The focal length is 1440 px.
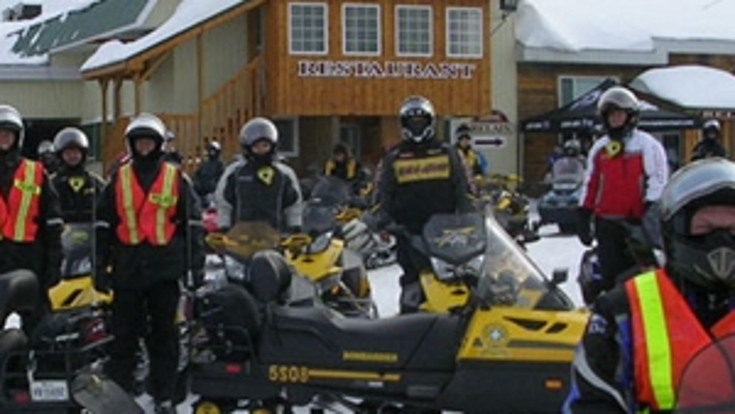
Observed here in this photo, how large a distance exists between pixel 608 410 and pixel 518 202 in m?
14.7

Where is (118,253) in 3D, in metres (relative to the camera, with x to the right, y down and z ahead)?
(-1.34, 0.25, 7.69)

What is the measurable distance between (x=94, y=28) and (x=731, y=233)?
1047 inches

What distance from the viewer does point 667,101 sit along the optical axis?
28706 millimetres

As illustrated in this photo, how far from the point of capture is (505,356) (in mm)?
6947

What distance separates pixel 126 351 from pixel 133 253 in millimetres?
579

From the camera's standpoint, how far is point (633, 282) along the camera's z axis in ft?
10.4

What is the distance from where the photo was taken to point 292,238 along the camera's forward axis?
1011cm

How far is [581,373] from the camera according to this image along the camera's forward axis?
319cm

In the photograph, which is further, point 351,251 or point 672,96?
point 672,96

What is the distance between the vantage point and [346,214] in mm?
14418

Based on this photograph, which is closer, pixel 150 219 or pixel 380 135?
pixel 150 219

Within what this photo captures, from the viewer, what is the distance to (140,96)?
1046 inches

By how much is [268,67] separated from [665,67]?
9.38 meters

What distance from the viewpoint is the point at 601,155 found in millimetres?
8921

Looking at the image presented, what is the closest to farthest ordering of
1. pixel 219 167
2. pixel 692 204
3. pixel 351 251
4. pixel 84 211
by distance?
pixel 692 204 → pixel 84 211 → pixel 351 251 → pixel 219 167

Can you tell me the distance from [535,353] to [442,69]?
19.7 meters

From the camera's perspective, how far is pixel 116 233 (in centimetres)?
769

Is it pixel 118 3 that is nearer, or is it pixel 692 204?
pixel 692 204

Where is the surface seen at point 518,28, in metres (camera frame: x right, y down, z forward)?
(3.01, -3.60, 29.58)

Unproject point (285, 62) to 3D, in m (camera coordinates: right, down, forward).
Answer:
(-1.42, -2.50, 24.90)

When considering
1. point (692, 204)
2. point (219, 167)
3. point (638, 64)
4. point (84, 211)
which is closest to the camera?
point (692, 204)

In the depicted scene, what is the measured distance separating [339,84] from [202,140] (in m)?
2.62
